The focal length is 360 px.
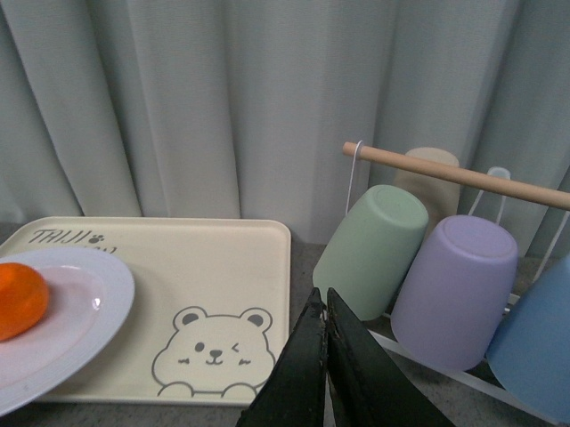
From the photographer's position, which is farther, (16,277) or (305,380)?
(16,277)

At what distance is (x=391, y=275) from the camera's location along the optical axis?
0.281 metres

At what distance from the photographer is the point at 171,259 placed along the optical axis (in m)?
0.459

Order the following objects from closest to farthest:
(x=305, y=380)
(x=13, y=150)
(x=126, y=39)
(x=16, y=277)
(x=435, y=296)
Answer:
1. (x=305, y=380)
2. (x=435, y=296)
3. (x=16, y=277)
4. (x=126, y=39)
5. (x=13, y=150)

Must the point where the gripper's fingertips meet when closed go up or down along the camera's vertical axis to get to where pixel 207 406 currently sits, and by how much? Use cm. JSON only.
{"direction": "down", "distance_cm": 13.8}

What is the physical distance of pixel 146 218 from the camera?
0.517 metres

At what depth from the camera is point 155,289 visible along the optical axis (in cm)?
41.3

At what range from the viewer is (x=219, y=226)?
517 mm

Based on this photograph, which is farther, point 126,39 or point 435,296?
point 126,39

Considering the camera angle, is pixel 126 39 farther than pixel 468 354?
Yes

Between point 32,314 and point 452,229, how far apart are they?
0.384 metres

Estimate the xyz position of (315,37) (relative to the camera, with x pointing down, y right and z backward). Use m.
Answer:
(-0.181, 0.030, -0.353)

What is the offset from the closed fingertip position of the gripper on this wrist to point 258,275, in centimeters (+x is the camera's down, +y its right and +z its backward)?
(4.8, -4.0, -33.5)

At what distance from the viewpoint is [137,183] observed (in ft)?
1.620

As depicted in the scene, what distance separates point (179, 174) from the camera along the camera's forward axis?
0.458 metres

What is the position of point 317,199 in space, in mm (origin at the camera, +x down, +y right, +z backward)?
(-23, 41, -453)

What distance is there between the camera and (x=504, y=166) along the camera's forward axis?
452 millimetres

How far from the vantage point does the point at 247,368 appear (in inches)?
12.84

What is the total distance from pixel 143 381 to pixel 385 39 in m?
0.408

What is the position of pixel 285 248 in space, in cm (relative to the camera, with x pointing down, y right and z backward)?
(4.1, 0.0, -47.7)

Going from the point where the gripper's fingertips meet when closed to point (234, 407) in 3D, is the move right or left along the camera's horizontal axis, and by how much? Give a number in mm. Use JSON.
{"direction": "left", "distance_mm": 51}

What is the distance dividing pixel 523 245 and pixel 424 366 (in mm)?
260

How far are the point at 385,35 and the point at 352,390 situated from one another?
38.1 cm

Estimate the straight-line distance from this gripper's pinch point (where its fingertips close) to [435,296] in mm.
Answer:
181

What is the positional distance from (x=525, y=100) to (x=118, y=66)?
470mm

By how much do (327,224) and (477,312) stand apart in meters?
0.254

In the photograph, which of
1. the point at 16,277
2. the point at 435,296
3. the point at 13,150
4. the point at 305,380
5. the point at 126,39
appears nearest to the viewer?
the point at 305,380
